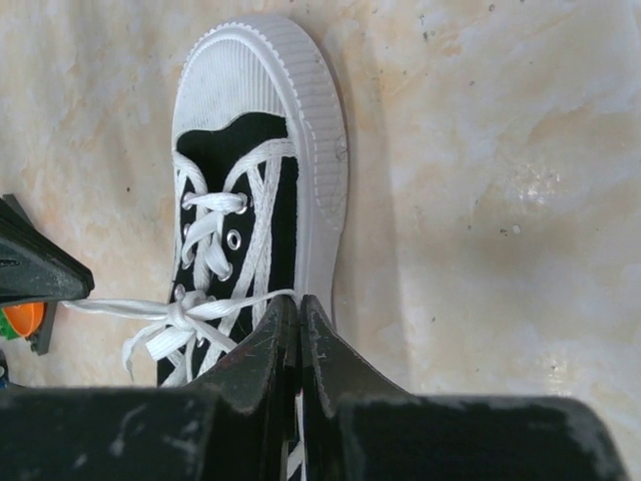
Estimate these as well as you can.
the sole along-axis offset from fingertips = 96 mm
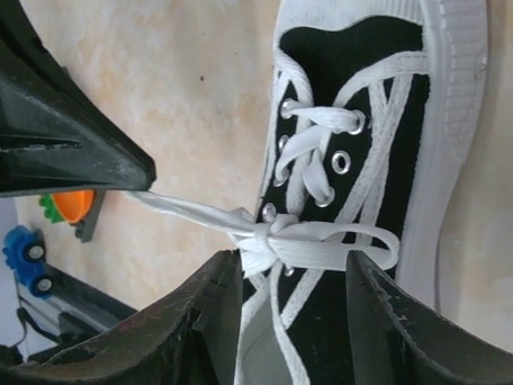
the sneaker along-axis offset from fingertips = 71 mm
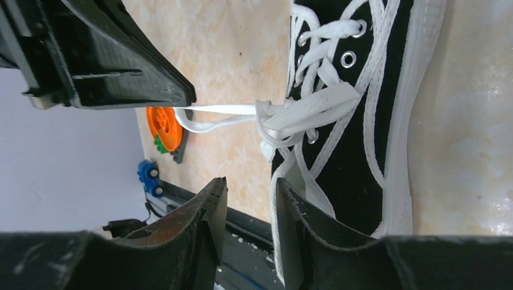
the sneaker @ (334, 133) along-axis offset from fingertips = 13 mm
